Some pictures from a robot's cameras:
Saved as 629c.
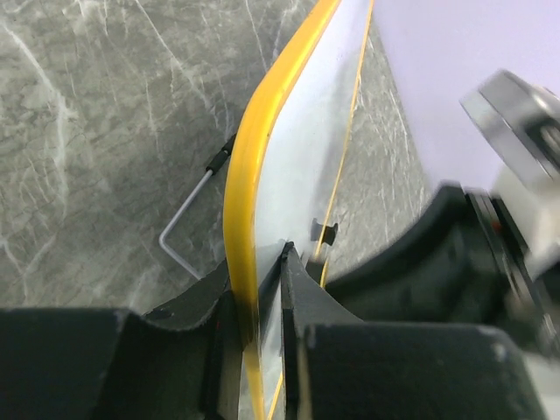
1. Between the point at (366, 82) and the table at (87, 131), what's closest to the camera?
the table at (87, 131)
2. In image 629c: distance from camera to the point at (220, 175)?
13.0 inches
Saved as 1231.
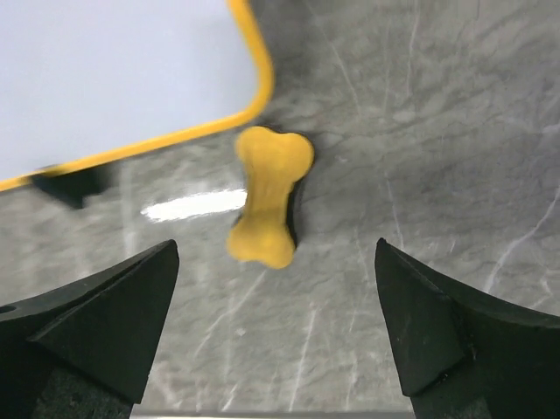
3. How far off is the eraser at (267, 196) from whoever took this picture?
6.9 inches
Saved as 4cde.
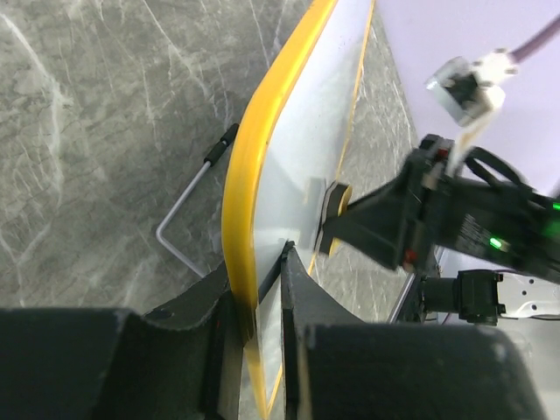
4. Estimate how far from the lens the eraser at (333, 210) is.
12.3 inches
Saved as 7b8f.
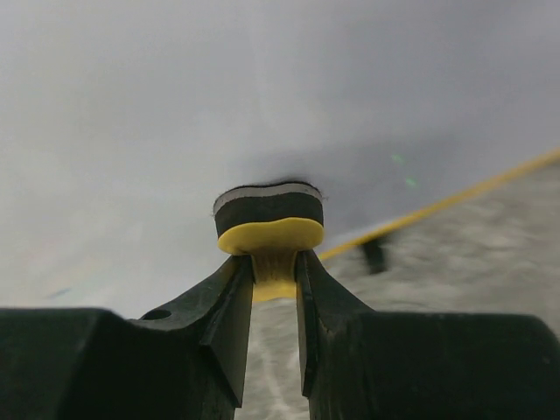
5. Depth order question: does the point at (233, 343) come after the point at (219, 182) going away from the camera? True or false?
false
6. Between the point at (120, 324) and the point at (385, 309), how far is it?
8.9 inches
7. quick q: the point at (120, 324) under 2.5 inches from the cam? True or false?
true
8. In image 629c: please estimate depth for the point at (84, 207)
9.3 inches
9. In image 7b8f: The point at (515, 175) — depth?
7.7 inches
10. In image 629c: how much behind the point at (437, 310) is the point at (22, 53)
2.4 inches
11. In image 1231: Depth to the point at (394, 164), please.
6.9 inches
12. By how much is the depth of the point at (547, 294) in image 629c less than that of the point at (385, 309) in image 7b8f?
3.3 inches
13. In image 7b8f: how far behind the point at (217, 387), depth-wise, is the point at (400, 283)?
6.0 inches
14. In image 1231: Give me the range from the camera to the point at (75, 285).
3.8 inches
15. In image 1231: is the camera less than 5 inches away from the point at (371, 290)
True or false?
false
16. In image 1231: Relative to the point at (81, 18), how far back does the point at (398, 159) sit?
1.9 inches
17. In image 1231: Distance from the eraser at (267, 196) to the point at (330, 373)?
5.3 inches
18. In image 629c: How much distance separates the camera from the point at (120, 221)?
10.0 inches
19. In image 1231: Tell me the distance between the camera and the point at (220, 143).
7.4 inches
